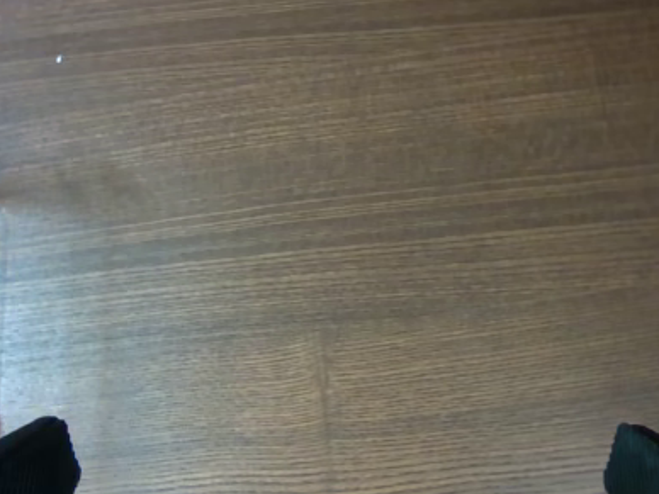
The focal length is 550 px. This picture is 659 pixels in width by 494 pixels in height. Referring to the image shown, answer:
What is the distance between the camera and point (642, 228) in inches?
11.44

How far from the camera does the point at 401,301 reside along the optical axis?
11.58 inches

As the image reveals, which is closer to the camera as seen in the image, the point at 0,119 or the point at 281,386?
the point at 281,386

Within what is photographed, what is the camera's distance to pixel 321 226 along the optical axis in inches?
11.93

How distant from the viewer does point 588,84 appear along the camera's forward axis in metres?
0.304

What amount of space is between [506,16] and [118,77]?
0.752 ft

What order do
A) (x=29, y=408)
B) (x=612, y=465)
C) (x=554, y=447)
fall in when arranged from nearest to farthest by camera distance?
(x=612, y=465) → (x=554, y=447) → (x=29, y=408)

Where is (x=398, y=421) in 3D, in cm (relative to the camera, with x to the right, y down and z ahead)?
(3.6, 9.1, 28.5)

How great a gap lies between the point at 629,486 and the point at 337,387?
0.691ft

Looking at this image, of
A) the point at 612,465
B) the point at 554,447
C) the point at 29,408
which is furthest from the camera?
the point at 29,408

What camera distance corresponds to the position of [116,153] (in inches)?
12.51

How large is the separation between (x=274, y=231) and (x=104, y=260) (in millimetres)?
97

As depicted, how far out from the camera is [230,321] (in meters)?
0.299

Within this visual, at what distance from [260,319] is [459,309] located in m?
0.106

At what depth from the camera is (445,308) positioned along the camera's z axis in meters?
0.292

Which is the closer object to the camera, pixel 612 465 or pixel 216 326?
pixel 612 465

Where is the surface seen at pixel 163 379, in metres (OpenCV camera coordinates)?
(-0.089, 0.071, 0.297)

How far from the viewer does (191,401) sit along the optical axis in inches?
11.58

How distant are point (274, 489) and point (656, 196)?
25.6cm

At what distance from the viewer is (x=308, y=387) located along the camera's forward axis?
0.291 metres

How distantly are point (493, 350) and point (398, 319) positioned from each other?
0.052 metres

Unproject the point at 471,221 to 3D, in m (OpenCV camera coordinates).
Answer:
(0.077, -0.014, 0.298)

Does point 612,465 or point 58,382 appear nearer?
point 612,465
